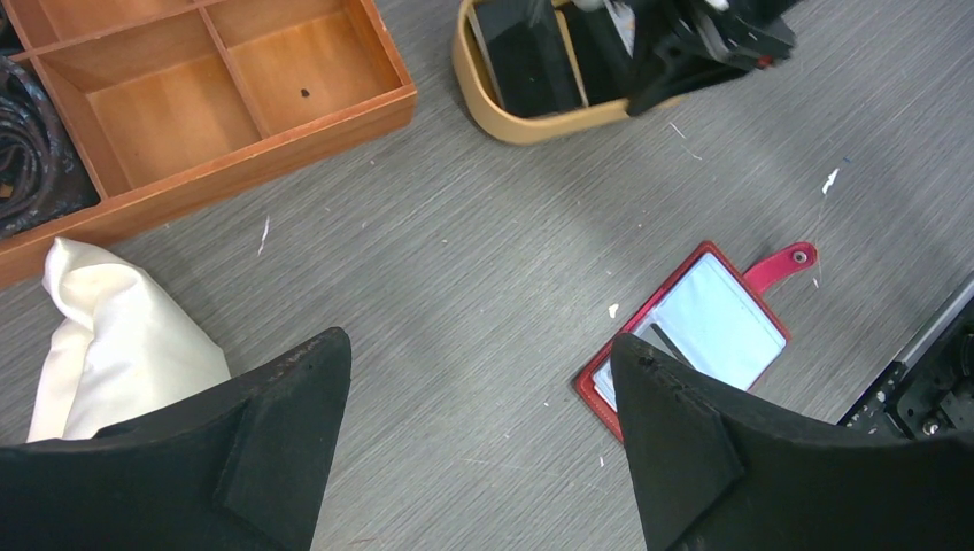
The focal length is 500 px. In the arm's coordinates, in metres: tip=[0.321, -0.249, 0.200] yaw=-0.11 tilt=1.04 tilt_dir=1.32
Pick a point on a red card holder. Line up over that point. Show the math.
Red card holder: pixel (796, 257)
Where the gripper would land: (419, 347)
Error right in the image ≈ 0.278 m
Error up in the image ≈ 0.067 m
Image right, in the arm's axes = (cos(yaw), sin(yaw)) = (cos(-0.11), sin(-0.11)) = (0.994, -0.110)
Image up, in the arm's axes = (-sin(yaw), cos(yaw)) = (0.110, 0.994)
Move = error right * image right + error up * image up = 0.278 * (0.994, -0.110) + 0.067 * (0.110, 0.994) = (0.284, 0.036) m
Target = tip + move = (0.321, -0.249) + (0.284, 0.036) = (0.605, -0.213) m
Length of the move = sqrt(0.284^2 + 0.036^2) = 0.286 m
Lined up to begin with (within 0.02 m)? 0.286 >= 0.02, so no
